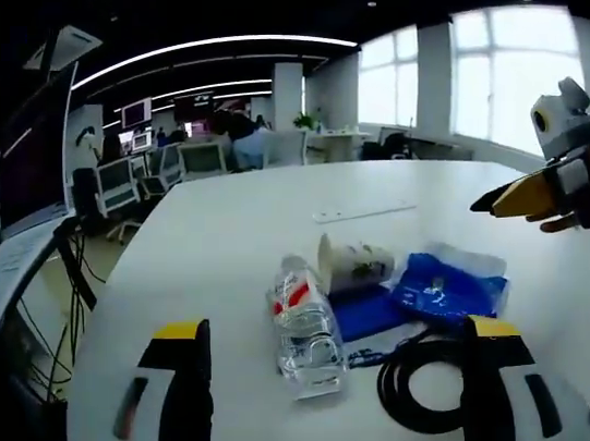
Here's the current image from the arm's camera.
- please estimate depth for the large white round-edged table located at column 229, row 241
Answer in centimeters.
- 43.9 centimeters from the camera.
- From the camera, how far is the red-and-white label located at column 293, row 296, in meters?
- The red-and-white label located at column 293, row 296 sits about 0.205 meters away.
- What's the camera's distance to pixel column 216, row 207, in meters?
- 0.618 meters from the camera.
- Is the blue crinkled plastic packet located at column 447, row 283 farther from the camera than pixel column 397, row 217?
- No
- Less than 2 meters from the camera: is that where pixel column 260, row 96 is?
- No
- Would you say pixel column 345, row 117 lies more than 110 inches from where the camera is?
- Yes
